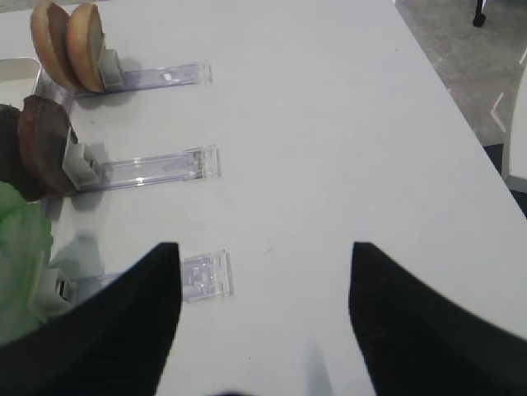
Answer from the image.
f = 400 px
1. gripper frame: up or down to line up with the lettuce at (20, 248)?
down
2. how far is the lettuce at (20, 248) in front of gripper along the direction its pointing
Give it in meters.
~0.141 m
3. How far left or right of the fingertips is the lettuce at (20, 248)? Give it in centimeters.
16.8 cm to the left
